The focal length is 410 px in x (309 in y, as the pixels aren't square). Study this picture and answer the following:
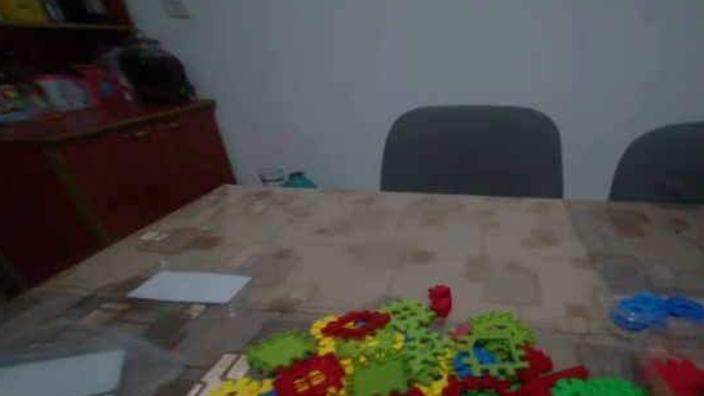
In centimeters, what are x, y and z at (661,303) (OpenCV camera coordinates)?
(32.6, 14.8, 36.3)

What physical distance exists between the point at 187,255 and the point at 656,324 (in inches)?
22.21

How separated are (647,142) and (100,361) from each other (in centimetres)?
87.0

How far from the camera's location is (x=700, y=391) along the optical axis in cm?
25.0

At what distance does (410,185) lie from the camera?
0.865m

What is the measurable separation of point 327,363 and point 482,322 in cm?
14.3

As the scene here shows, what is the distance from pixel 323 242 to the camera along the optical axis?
0.578 metres

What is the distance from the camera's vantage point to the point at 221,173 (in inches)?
74.70

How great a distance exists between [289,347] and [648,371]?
1.021 feet

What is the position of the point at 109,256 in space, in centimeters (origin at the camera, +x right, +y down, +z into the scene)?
(-30.7, 10.4, 61.0)

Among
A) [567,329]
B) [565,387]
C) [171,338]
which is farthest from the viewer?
[171,338]

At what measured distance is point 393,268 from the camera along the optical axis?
19.72 inches

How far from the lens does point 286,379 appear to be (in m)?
0.338

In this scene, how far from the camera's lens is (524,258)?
49.2cm

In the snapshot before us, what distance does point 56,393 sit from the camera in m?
0.359

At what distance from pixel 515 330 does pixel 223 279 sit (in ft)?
1.129

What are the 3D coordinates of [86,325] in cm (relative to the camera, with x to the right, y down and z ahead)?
(-24.9, 16.6, 44.8)

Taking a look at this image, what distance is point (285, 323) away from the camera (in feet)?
1.386

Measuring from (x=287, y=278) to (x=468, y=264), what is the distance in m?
0.222

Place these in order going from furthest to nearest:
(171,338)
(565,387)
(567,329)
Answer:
(171,338), (567,329), (565,387)

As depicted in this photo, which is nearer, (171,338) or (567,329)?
(567,329)

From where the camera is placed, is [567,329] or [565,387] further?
[567,329]
